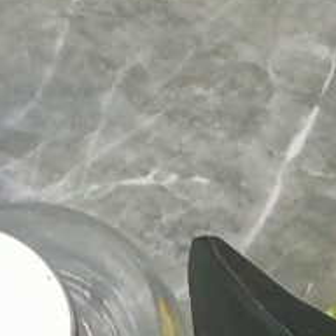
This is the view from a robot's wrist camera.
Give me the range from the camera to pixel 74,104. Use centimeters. 36.8 centimetres
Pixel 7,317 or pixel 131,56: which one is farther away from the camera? Pixel 131,56
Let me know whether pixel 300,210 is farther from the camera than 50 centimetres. No
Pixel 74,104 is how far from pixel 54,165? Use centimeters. 3.2 centimetres
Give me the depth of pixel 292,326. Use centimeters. 9.9 centimetres
